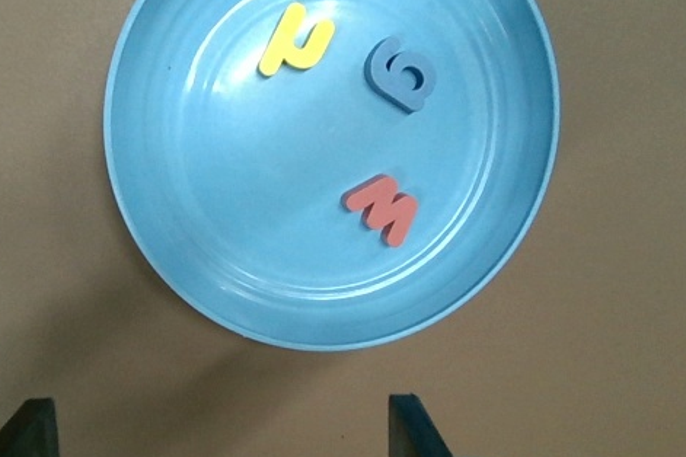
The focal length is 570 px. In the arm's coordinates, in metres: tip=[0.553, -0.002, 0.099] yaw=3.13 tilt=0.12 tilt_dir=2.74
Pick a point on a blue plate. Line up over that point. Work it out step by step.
Blue plate: at (236, 163)
Where the gripper would land: (212, 308)
Gap right in the picture: about 0.013 m
Gap up in the picture: about 0.060 m
Picture right, in the arm's axes = (cos(yaw), sin(yaw)) = (cos(3.13), sin(3.13)) = (-1.000, 0.012)
Picture up, in the arm's axes = (-sin(yaw), cos(yaw)) = (-0.012, -1.000)
Move = gap right * picture right + gap up * picture up = 0.013 * (-1.000, 0.012) + 0.060 * (-0.012, -1.000) = (-0.014, -0.060) m
Target = tip + move = (0.553, -0.002) + (-0.014, -0.060) = (0.539, -0.062) m
Distance to move = sqrt((-0.014)^2 + (-0.060)^2) = 0.062 m
Already lined up (within 0.02 m)? 0.062 >= 0.02, so no
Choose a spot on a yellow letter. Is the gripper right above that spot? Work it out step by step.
Yellow letter: at (281, 50)
Where the gripper would land: (212, 308)
Gap right in the picture: about 0.033 m
Gap up in the picture: about 0.108 m
Picture right, in the arm's axes = (cos(yaw), sin(yaw)) = (cos(3.13), sin(3.13)) = (-1.000, 0.012)
Picture up, in the arm's axes = (-sin(yaw), cos(yaw)) = (-0.012, -1.000)
Move = gap right * picture right + gap up * picture up = 0.033 * (-1.000, 0.012) + 0.108 * (-0.012, -1.000) = (-0.034, -0.108) m
Target = tip + move = (0.553, -0.002) + (-0.034, -0.108) = (0.519, -0.110) m
Distance to move = sqrt((-0.034)^2 + (-0.108)^2) = 0.113 m
Lined up (within 0.02 m)? 0.113 >= 0.02, so no
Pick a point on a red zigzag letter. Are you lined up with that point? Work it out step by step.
Red zigzag letter: at (389, 210)
Where the gripper would land: (212, 308)
Gap right in the picture: about 0.084 m
Gap up in the picture: about 0.037 m
Picture right, in the arm's axes = (cos(yaw), sin(yaw)) = (cos(3.13), sin(3.13)) = (-1.000, 0.012)
Picture up, in the arm's axes = (-sin(yaw), cos(yaw)) = (-0.012, -1.000)
Move = gap right * picture right + gap up * picture up = 0.084 * (-1.000, 0.012) + 0.037 * (-0.012, -1.000) = (-0.084, -0.036) m
Target = tip + move = (0.553, -0.002) + (-0.084, -0.036) = (0.469, -0.038) m
Distance to move = sqrt((-0.084)^2 + (-0.036)^2) = 0.091 m
Lined up (within 0.02 m)? 0.091 >= 0.02, so no
